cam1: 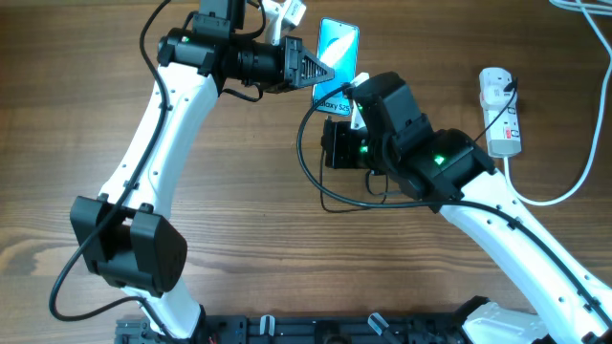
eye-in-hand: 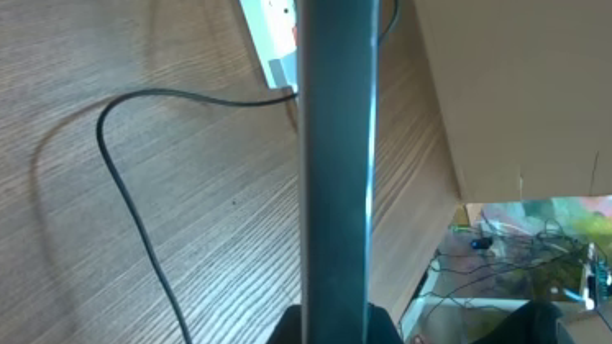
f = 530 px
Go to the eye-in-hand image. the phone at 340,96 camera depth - 2.4 inches
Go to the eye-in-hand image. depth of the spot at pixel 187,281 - 17.1 inches
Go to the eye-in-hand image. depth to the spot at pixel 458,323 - 86.1 inches
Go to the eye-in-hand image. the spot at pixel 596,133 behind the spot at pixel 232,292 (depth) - 12.1 inches
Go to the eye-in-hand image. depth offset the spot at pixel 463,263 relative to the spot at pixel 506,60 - 67.0 inches
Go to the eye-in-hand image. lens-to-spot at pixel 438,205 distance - 34.4 inches
